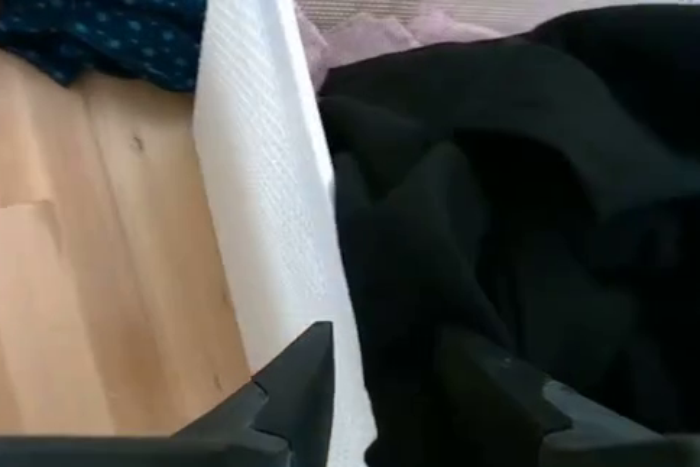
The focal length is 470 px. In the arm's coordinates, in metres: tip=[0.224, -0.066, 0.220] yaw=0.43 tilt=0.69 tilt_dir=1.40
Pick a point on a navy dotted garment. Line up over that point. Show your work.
Navy dotted garment: at (130, 38)
Going straight down, the gripper lands at: (204, 350)
Error right in the image ≈ -0.063 m
Error up in the image ≈ 0.183 m
Image right, in the arm's axes = (cos(yaw), sin(yaw)) = (cos(0.43), sin(0.43)) = (0.909, 0.417)
Image up, in the arm's axes = (-sin(yaw), cos(yaw)) = (-0.417, 0.909)
Move = error right × image right + error up × image up = -0.063 × (0.909, 0.417) + 0.183 × (-0.417, 0.909) = (-0.134, 0.140) m
Target = tip + move = (0.224, -0.066) + (-0.134, 0.140) = (0.090, 0.074) m
Length of the move = √((-0.134)² + 0.140²) = 0.194 m
Lined up before moving (within 0.02 m)? 0.194 ≥ 0.02, so no
